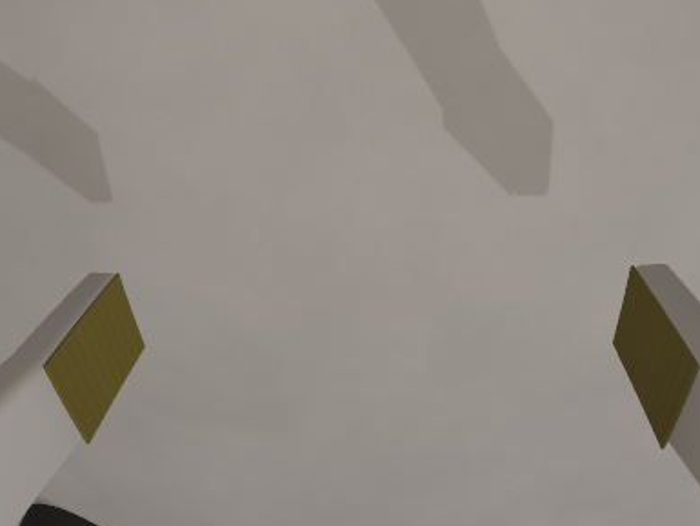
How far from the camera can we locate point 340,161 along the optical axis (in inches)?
4.67

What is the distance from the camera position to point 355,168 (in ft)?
0.391

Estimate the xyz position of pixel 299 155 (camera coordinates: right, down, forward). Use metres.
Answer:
(-0.012, -0.025, 0.119)

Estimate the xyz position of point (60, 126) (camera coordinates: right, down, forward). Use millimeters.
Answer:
(-82, -36, 123)

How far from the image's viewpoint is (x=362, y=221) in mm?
126

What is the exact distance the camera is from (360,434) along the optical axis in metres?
0.167

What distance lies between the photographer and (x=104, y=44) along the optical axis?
11.0 centimetres

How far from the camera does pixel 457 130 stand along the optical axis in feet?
0.365

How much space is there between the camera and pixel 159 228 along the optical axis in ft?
0.442

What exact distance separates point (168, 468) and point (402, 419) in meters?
0.107

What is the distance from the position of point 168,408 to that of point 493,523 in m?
0.140

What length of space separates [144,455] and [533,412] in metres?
0.156

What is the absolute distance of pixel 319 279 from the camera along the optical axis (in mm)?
137

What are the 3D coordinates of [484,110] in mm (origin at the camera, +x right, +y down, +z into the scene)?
(30, -34, 108)

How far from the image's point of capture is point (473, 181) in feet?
0.384
